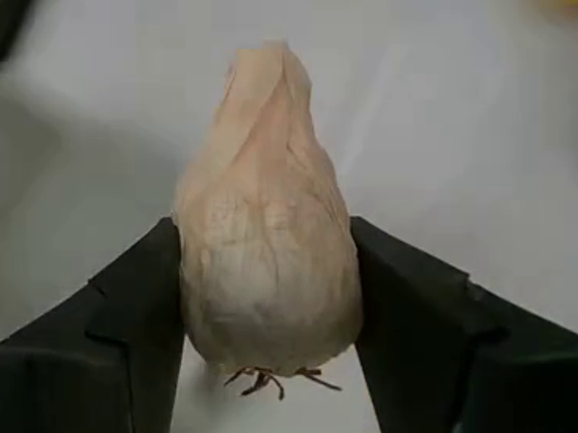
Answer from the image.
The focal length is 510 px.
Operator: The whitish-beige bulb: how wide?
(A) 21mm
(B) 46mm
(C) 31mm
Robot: (C) 31mm
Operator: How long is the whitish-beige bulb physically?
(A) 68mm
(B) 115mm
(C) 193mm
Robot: (A) 68mm
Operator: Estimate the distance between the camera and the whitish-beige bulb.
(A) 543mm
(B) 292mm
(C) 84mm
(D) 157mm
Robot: (C) 84mm
